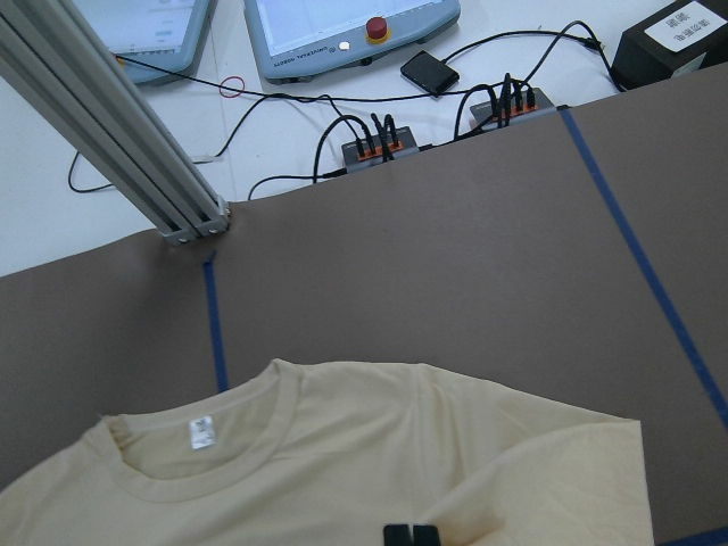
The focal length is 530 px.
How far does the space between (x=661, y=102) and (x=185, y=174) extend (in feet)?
1.56

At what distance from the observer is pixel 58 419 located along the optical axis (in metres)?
0.50

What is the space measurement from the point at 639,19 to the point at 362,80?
38.4 cm

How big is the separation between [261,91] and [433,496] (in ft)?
2.00

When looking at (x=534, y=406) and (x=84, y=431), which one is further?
(x=84, y=431)

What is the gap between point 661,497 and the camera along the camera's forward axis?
0.39 metres

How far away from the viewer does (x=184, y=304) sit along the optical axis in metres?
0.53

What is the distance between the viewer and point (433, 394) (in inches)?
17.76

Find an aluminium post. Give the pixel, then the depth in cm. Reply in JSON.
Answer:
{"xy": [125, 138], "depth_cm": 41.6}

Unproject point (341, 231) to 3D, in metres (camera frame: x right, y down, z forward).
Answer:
(-0.024, -0.040, 0.534)

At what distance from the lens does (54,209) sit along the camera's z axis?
0.75 m

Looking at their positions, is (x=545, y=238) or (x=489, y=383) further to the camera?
(x=545, y=238)

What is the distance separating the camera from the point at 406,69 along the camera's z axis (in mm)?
735

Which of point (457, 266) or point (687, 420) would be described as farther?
point (457, 266)

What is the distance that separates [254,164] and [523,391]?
47.1cm

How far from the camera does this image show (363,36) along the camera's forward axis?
741 mm

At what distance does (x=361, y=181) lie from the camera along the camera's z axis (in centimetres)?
55.5

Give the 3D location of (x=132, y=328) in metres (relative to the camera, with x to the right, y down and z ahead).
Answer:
(-0.233, 0.057, 0.526)
